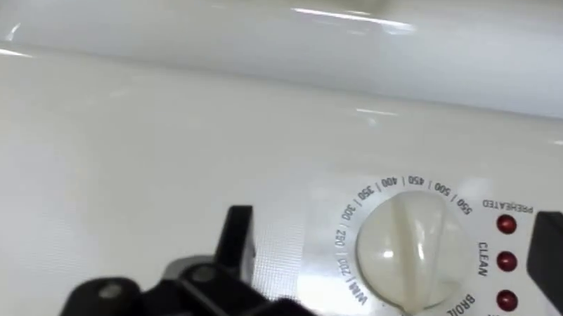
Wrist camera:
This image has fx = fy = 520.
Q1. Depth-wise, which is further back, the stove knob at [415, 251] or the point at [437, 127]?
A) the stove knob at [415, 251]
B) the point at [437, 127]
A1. B

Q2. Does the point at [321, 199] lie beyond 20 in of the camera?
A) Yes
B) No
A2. B

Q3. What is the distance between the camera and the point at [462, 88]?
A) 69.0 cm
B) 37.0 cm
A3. B

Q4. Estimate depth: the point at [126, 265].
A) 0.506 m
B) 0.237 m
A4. B

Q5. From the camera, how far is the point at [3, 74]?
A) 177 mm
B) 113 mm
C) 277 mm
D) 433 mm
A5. C

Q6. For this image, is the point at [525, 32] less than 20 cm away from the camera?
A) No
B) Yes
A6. A

